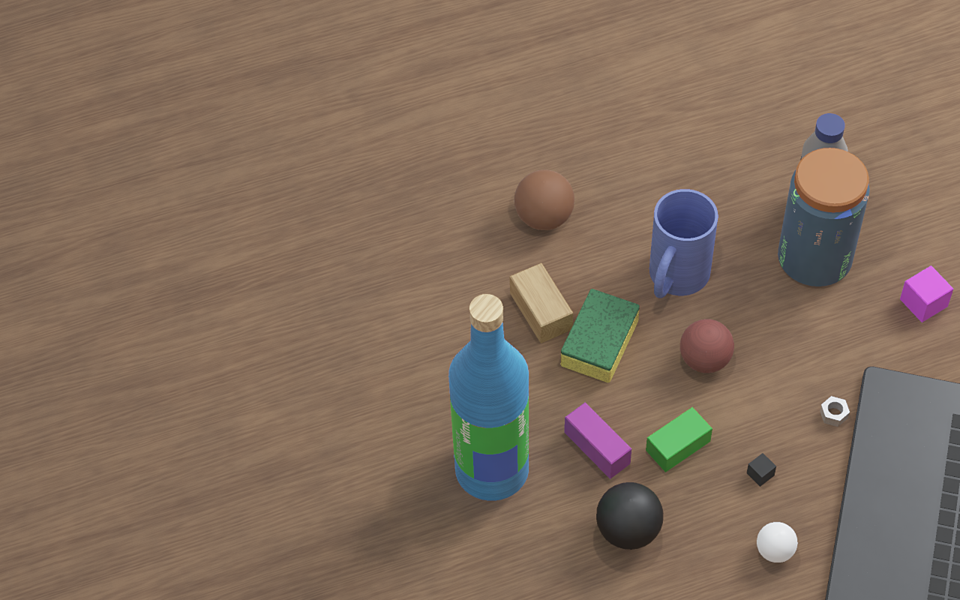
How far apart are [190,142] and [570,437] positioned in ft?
1.915

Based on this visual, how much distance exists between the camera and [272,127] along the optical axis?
2257 millimetres

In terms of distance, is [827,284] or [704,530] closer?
[704,530]

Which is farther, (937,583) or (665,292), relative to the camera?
(665,292)

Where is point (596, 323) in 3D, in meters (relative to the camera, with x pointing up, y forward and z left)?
(-0.025, 2.061, -0.123)

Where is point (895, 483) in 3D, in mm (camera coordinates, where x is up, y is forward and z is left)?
(-185, 1971, -421)

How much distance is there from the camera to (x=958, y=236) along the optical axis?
2.150 m

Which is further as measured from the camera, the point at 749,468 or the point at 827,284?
the point at 827,284

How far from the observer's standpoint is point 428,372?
2.070 m

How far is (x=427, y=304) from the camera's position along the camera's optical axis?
2.117 meters

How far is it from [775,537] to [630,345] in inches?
11.15

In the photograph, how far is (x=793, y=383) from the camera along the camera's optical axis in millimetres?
2052

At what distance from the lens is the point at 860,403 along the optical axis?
202.3 cm

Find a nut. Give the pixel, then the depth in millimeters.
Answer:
(835,405), 2029 millimeters

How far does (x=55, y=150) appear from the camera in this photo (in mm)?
2245

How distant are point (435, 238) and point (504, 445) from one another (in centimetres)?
35.2

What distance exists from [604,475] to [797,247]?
0.323 meters

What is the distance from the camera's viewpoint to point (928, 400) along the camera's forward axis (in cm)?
202.3
